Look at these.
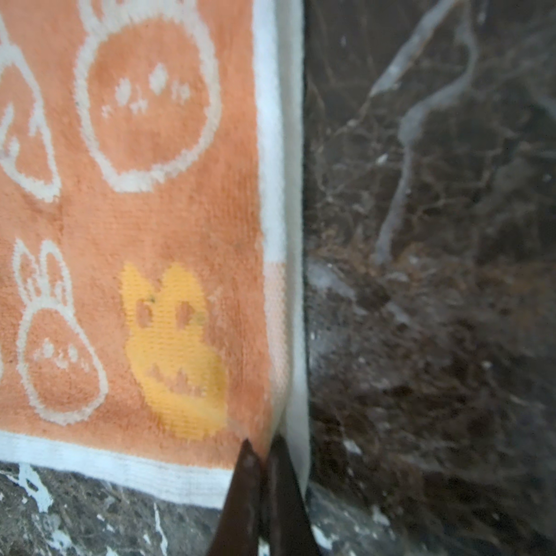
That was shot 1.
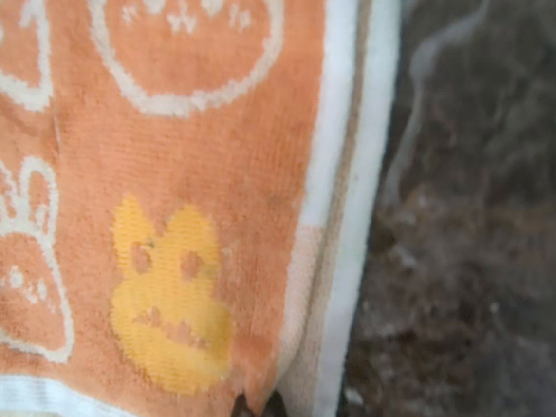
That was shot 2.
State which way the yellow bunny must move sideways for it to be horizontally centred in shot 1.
right
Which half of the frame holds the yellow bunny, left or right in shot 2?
left
